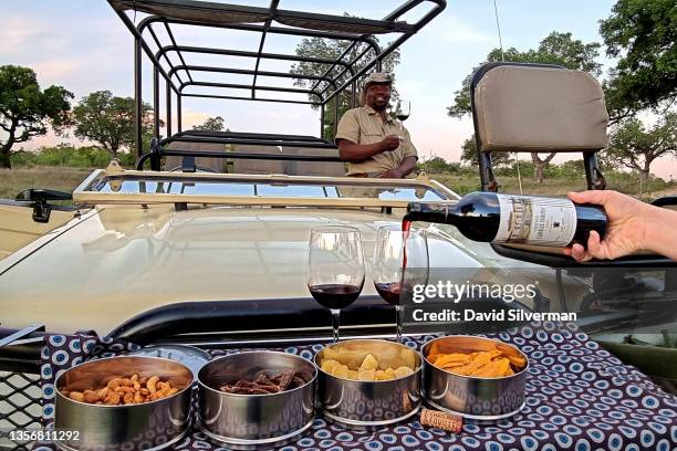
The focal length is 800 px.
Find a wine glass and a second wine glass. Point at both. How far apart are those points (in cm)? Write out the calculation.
Wine glass: at (335, 269), depth ≈ 121.0 cm
Second wine glass: at (399, 266), depth ≈ 122.2 cm
Gap across the image ≈ 9.8 cm
Depth gap = 122.2 - 121.0 = 1.2 cm
Total distance = √(gap across the image² + depth gap²) = √(9.8² + 1.2²) = 9.9 cm
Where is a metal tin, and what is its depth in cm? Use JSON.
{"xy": [470, 386], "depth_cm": 104.9}
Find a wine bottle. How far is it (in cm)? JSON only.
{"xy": [514, 219], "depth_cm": 121.2}
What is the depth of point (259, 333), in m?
1.29
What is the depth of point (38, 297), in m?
1.35
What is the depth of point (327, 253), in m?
1.23
